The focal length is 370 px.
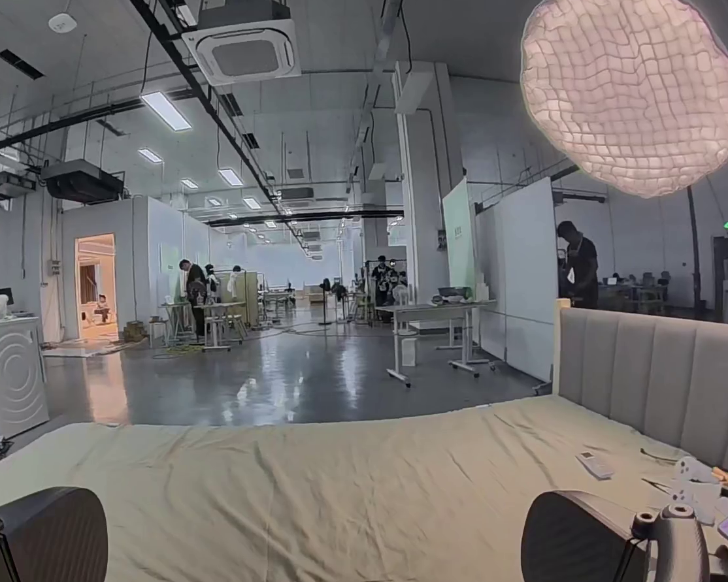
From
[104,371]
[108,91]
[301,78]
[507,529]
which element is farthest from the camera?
[301,78]

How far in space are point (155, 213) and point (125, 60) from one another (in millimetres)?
3141

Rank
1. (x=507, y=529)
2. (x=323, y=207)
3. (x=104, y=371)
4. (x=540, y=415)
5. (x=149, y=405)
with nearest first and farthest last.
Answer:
(x=507, y=529) → (x=540, y=415) → (x=149, y=405) → (x=104, y=371) → (x=323, y=207)

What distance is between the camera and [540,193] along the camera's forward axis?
2.976 m

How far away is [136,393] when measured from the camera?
3154mm

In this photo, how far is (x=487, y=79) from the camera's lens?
6812 mm

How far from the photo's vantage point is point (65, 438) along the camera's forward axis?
0.936 m

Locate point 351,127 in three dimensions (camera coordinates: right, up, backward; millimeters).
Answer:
(-202, 3730, -7971)

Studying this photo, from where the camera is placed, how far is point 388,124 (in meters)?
7.319

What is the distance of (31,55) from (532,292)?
7993mm

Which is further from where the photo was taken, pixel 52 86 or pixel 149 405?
pixel 52 86

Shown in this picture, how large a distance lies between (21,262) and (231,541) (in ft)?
26.814

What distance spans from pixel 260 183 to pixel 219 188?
98.0 cm

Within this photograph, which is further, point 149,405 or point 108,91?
point 108,91

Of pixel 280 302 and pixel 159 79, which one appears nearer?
pixel 159 79

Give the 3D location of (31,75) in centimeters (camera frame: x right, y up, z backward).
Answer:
(-566.3, 400.5, -401.5)

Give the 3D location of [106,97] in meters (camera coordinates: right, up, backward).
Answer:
(-4.626, 3.714, -5.177)

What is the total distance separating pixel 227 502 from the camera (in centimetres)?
70.5

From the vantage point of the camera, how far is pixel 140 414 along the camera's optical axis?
2.564m

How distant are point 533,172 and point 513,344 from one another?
5.719 meters

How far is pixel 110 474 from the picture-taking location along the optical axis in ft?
2.484

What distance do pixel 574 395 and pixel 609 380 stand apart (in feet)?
0.698

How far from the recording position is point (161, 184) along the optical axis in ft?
23.896
